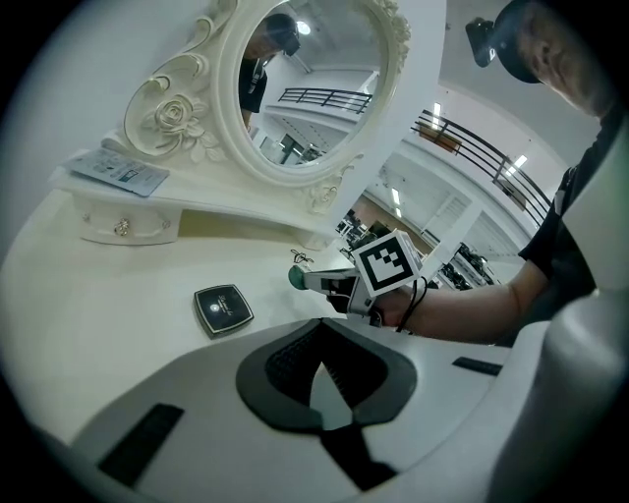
Camera distance of the point at column 393, row 327 (cm)?
20.0

Which is further into the scene, the point at column 267, row 234 or the point at column 323, row 231?
point at column 323, row 231

By how much does the camera's distance to the point at column 285, row 132 exceed its distance to the point at column 198, row 196 (cm)?
377.9

